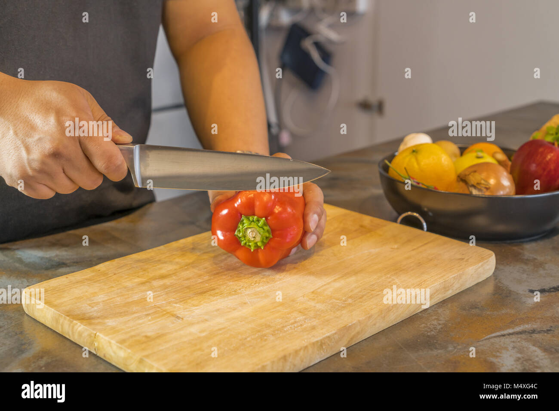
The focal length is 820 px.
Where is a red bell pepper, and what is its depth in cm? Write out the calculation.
Pixel: (259, 225)
Endpoints: (211, 231), (302, 220)
Size in pixels = sqrt((302 - 211)^2 + (231 - 220)^2) = 92 px
Real size: about 9.7 cm
Depth = focal length * real size / size in pixels = 820 * 9.7 / 92 = 86.5 cm
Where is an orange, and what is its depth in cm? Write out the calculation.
Pixel: (425, 165)
Endpoints: (393, 158), (456, 173)
Size in pixels = sqrt((456 - 393)^2 + (173 - 158)^2) = 65 px
Real size: about 7.4 cm
Depth = focal length * real size / size in pixels = 820 * 7.4 / 65 = 93.4 cm
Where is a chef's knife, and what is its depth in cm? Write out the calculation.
Pixel: (213, 169)
Endpoints: (127, 164), (325, 174)
Size in pixels = sqrt((325 - 127)^2 + (174 - 164)^2) = 198 px
Real size: about 20.3 cm
Depth = focal length * real size / size in pixels = 820 * 20.3 / 198 = 84.1 cm
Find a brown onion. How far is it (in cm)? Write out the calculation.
Pixel: (485, 180)
Endpoints: (456, 178), (514, 181)
Size in pixels = sqrt((514 - 456)^2 + (181 - 178)^2) = 58 px
Real size: about 6.4 cm
Depth = focal length * real size / size in pixels = 820 * 6.4 / 58 = 90.5 cm
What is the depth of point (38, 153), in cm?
79.3
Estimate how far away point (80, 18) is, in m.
0.990
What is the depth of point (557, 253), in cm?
90.8
